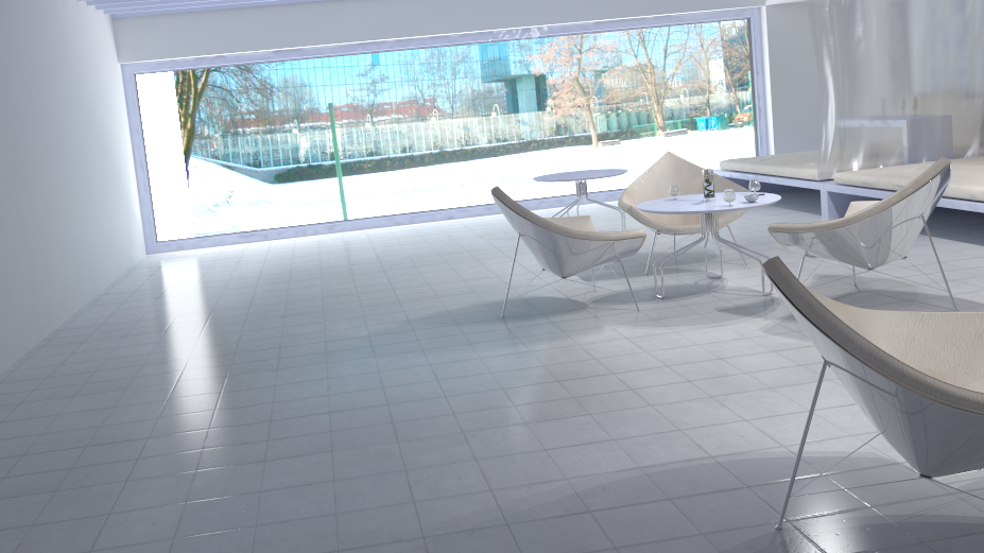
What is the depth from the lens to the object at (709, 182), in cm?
556.3
